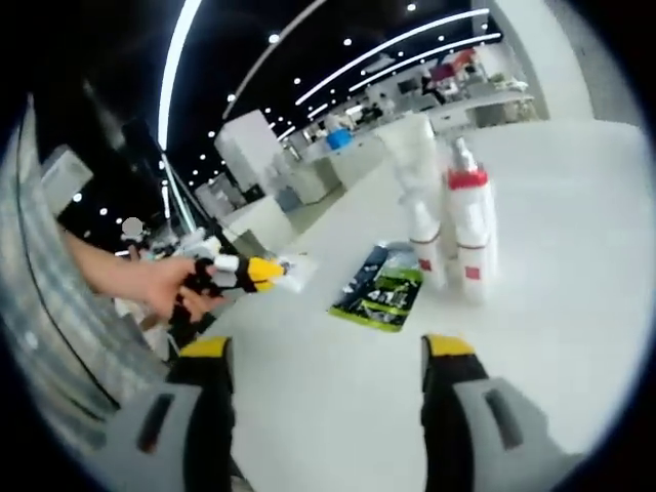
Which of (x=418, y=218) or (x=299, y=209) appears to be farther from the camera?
(x=299, y=209)

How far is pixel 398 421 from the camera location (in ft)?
0.423

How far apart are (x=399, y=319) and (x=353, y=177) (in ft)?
9.176

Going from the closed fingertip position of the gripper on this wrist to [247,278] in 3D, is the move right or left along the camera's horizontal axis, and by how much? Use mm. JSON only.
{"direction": "left", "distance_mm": 119}

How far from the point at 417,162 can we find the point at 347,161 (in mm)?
2732

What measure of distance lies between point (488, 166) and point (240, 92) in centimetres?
404.9

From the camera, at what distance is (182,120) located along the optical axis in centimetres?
259.8

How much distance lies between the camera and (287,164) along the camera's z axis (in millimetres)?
3663

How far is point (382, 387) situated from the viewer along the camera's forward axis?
0.548ft

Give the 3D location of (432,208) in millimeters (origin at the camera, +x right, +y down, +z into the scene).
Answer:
(94, -32, 176)

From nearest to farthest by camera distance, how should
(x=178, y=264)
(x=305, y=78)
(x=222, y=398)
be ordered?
(x=222, y=398) → (x=178, y=264) → (x=305, y=78)

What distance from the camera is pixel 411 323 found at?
215 millimetres

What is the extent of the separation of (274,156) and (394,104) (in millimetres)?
3071

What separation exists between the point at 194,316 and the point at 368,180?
2.398ft

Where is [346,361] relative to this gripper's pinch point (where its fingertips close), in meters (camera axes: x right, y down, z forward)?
(0.010, 0.077, 0.088)

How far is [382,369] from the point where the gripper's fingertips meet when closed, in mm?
102

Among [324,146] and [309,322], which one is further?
[324,146]

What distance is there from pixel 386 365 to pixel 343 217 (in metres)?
0.449

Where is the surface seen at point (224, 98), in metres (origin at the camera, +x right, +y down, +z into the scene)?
(-1.852, -2.621, 2.900)

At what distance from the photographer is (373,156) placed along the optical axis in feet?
7.967

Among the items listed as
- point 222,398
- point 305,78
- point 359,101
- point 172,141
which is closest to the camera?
point 222,398

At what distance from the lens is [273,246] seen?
6.611 ft

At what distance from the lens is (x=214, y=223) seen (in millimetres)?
683

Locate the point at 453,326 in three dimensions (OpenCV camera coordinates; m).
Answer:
(0.129, 0.085, 0.181)

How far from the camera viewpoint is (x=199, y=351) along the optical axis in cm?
8.4

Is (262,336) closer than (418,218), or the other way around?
(418,218)

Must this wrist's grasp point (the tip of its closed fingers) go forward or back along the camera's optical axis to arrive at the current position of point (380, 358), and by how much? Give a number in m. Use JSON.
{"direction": "forward", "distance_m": 0.070}
